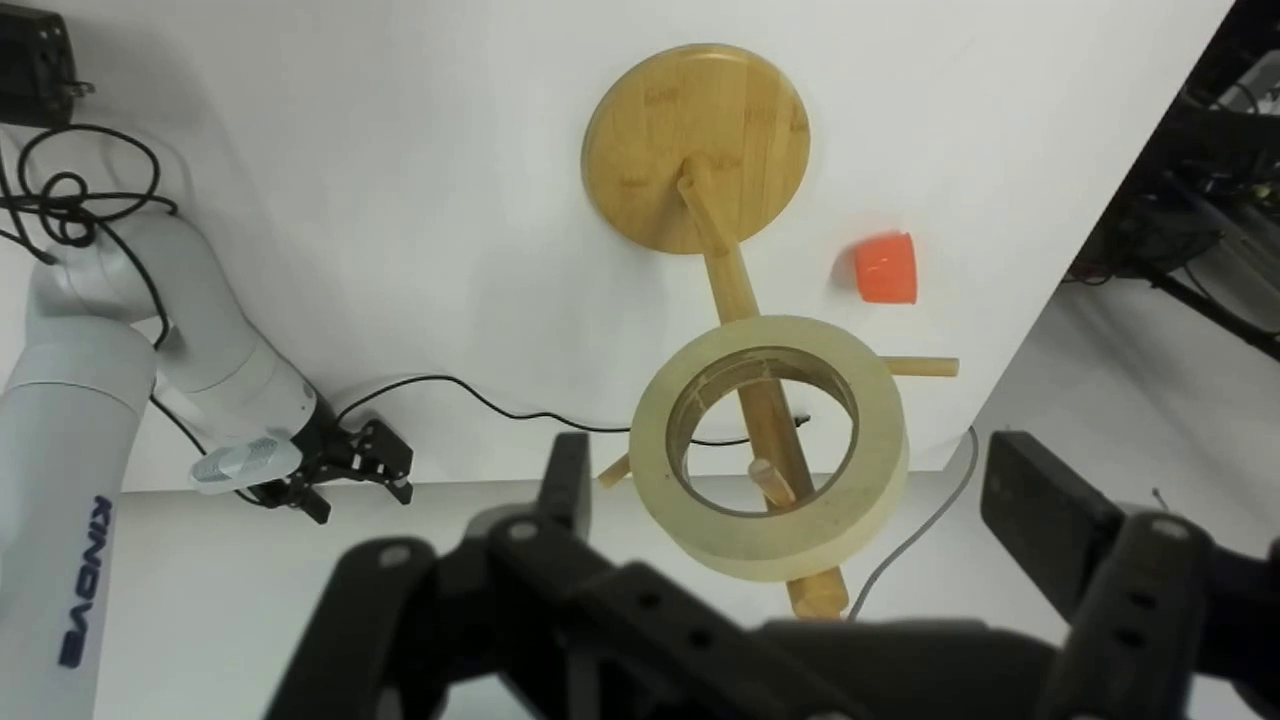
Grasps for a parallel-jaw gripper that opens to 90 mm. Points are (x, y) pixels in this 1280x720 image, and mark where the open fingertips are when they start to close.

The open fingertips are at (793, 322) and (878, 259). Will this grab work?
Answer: No

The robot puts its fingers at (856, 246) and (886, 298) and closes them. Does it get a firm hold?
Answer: Yes

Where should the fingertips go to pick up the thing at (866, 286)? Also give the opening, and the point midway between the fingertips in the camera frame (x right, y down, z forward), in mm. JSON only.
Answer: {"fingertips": [[840, 297], [927, 227]], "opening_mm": 86, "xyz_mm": [190, -77, 583]}

